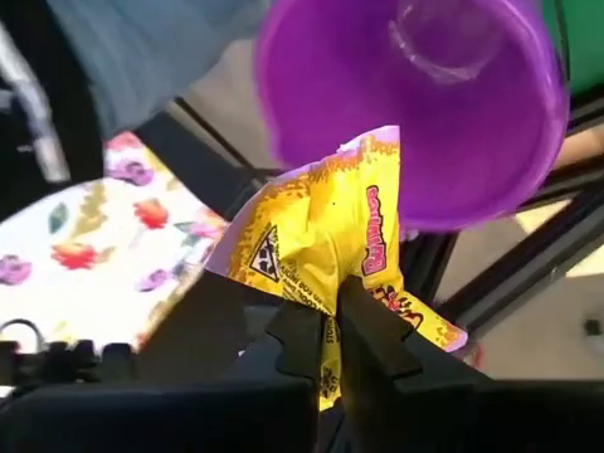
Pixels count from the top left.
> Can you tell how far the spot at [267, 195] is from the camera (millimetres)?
96 mm
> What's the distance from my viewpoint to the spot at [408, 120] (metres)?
0.255 m
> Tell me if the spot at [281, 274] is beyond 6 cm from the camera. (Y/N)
Y
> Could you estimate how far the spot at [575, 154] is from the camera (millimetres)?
262 mm
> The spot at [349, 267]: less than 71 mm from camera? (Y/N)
N
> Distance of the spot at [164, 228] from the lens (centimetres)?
171.1 cm
